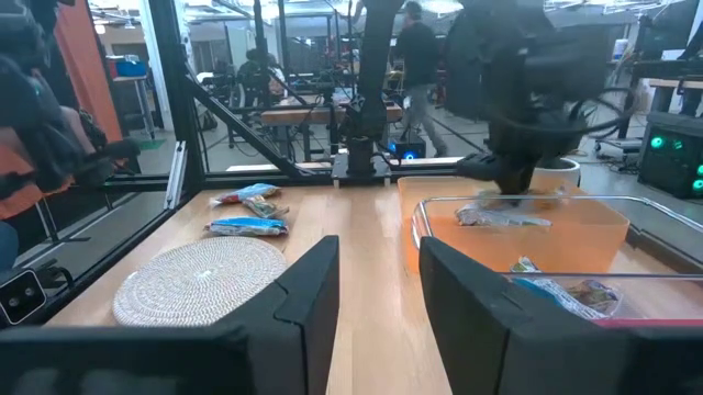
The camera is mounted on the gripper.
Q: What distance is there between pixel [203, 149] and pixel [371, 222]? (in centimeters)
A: Around 42.1 centimetres.
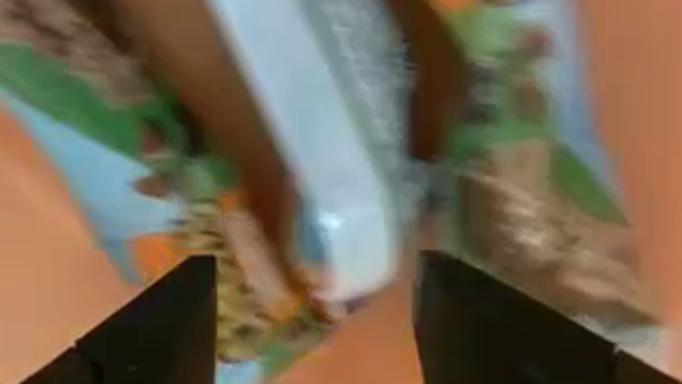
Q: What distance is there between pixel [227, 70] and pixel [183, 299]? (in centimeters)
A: Around 8.0 centimetres.
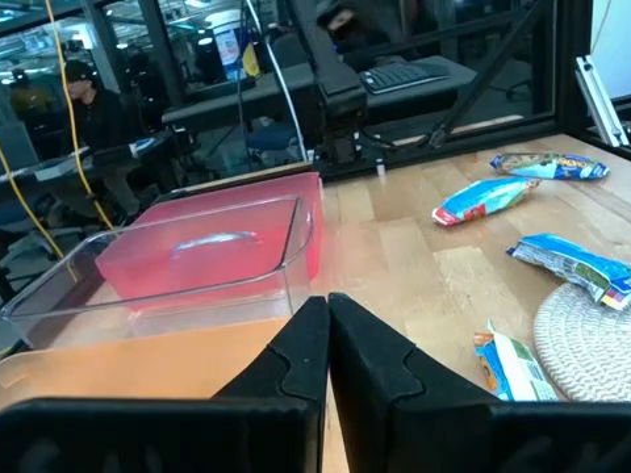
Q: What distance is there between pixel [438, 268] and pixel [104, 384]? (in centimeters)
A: Around 32.3 centimetres.
